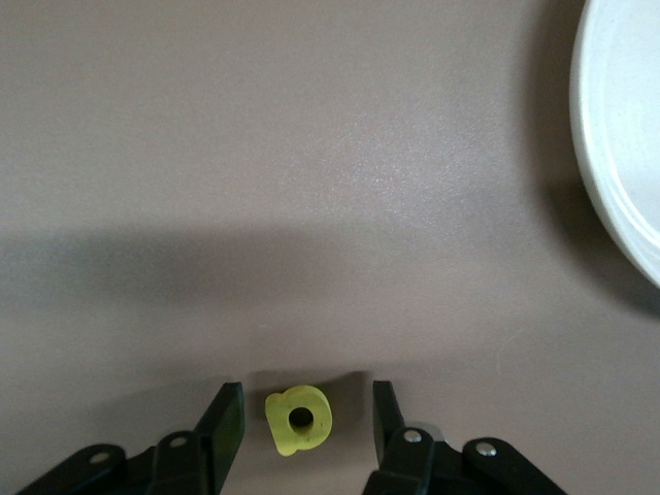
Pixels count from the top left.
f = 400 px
Find the depth of the spot at (253, 21). A rough figure will do. Don't use digits.
fifteen centimetres
Find the distance between the spot at (329, 363) and the camera. A rough figure will do. Don't use digits.
seventeen centimetres
How far away from the viewer does the spot at (251, 370) sit? A rough figure will do. Don't use digits.
seventeen centimetres
How far are the spot at (441, 325) and the spot at (614, 117) from each other? A rough figure will do. Don't use digits.
eleven centimetres
What is the depth value of the spot at (263, 172)? A rough figure will do. Don't use digits.
sixteen centimetres
